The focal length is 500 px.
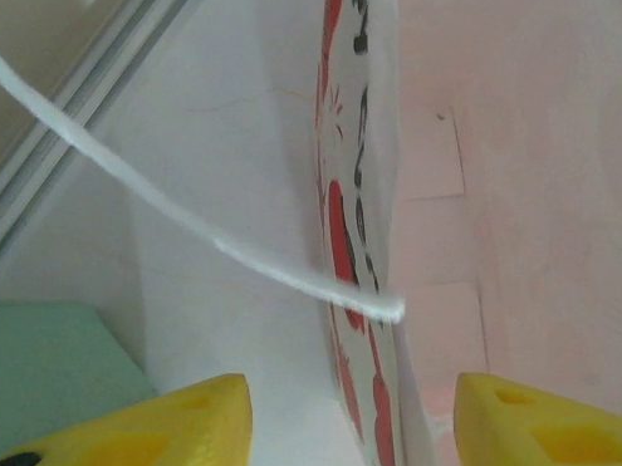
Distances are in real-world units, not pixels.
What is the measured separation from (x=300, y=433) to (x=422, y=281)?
0.445ft

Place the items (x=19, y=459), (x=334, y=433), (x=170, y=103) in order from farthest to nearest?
(x=170, y=103), (x=334, y=433), (x=19, y=459)

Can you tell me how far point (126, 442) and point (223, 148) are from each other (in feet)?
1.02

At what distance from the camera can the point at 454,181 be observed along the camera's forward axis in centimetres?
37.0

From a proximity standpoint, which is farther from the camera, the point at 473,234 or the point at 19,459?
the point at 473,234

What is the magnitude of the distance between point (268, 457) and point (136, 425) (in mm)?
293

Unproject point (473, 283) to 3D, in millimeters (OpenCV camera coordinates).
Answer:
(120, 37, 359)

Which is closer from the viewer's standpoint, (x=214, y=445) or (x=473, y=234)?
(x=214, y=445)

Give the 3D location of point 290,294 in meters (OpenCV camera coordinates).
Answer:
(-0.014, 0.043, 0.355)

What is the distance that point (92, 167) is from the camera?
365mm

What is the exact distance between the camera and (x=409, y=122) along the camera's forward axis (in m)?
0.38

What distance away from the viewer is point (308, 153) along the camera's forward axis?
368 mm

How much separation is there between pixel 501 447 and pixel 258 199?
0.31 meters

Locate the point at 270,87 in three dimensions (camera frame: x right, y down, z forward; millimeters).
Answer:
(-30, -111, 376)

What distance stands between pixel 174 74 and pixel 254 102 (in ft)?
0.21

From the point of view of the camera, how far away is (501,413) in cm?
7.2

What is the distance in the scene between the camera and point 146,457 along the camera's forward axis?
7.5cm

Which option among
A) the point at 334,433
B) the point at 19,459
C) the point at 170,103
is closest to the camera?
the point at 19,459

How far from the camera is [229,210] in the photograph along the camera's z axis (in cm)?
36.3

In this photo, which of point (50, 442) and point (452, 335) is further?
point (452, 335)

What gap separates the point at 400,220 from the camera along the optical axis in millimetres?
365

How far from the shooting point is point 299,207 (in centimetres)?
36.4

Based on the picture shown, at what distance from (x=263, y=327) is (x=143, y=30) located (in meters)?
0.24
